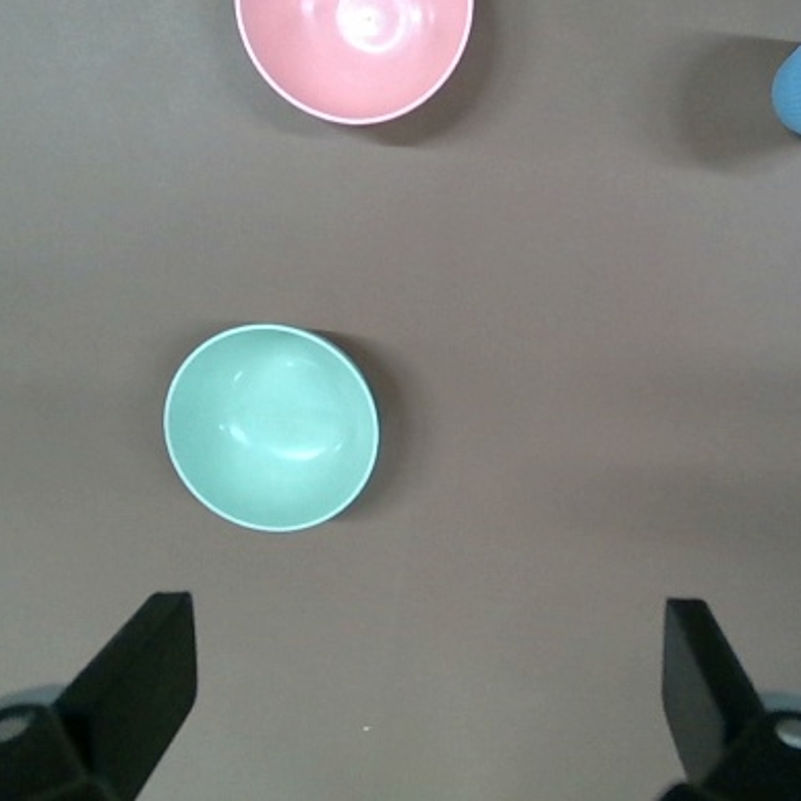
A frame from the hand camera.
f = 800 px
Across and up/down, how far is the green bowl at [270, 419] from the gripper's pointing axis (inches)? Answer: 5.3 inches to the left; 2.0 inches down
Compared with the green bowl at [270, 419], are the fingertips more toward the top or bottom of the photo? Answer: bottom
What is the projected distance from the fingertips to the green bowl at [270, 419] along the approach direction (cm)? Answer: 38.2 centimeters
